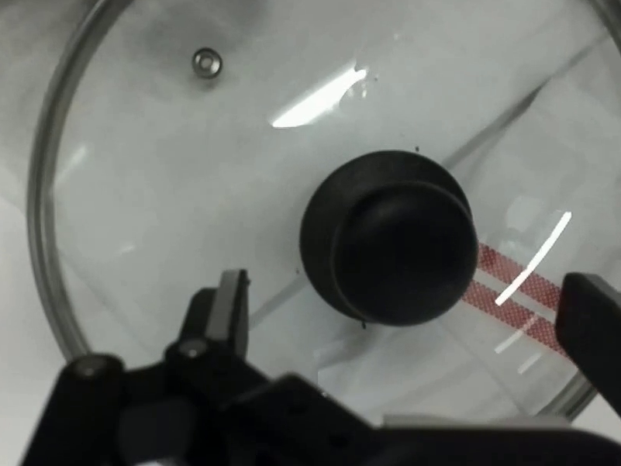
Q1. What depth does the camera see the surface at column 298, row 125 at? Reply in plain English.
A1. Along the camera's viewing axis, the surface at column 298, row 125 is 8.8 in out.

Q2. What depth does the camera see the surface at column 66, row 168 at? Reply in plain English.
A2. Along the camera's viewing axis, the surface at column 66, row 168 is 8.6 in out.

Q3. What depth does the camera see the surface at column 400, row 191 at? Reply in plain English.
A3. Along the camera's viewing axis, the surface at column 400, row 191 is 6.5 in out.

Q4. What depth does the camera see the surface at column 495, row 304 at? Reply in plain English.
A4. Along the camera's viewing axis, the surface at column 495, row 304 is 9.9 in out.

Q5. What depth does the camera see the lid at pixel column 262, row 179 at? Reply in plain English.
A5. Along the camera's viewing axis, the lid at pixel column 262, row 179 is 9.0 in out.

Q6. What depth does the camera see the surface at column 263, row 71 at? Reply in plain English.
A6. Along the camera's viewing axis, the surface at column 263, row 71 is 8.6 in out.

